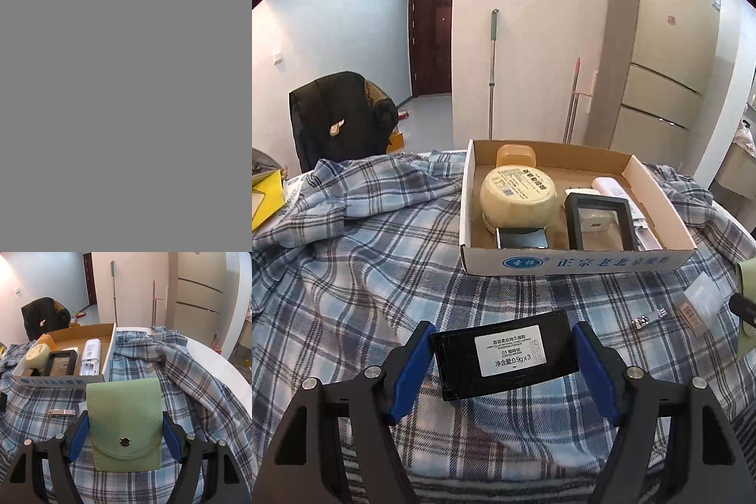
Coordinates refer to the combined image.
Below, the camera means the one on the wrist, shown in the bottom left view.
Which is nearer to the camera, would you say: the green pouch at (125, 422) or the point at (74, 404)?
The green pouch at (125, 422).

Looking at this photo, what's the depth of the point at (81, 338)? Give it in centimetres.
Approx. 31.8 cm.

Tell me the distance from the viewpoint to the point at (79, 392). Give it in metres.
Approx. 0.202 m.

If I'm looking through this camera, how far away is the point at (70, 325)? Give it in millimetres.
Approx. 1910 mm.

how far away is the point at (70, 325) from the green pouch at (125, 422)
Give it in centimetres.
Approx. 233.0 cm.

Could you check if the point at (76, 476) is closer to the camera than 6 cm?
No.

